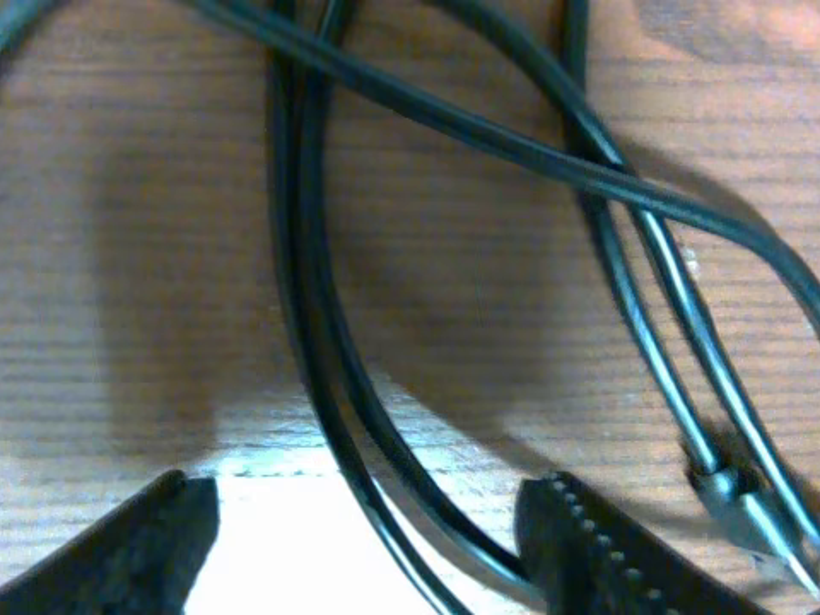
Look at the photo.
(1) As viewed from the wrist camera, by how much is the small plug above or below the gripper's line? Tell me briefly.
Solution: Target offset 2.1 centimeters down.
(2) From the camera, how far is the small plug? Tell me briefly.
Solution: It's 12.2 centimeters away.
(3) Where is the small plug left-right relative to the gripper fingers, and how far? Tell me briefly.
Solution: I'd say 8.4 centimeters right.
